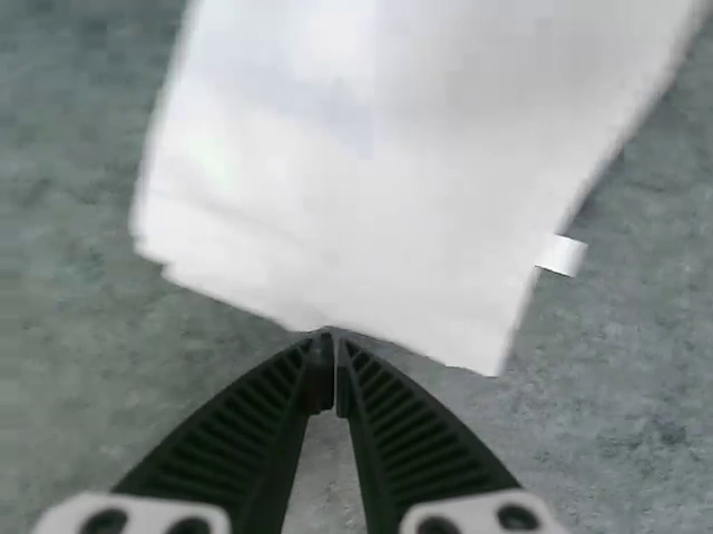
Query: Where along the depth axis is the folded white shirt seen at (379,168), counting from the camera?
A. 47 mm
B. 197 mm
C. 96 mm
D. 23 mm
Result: B
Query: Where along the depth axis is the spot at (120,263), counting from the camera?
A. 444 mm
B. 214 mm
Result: B
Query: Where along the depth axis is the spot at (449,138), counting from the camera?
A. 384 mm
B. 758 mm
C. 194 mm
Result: C
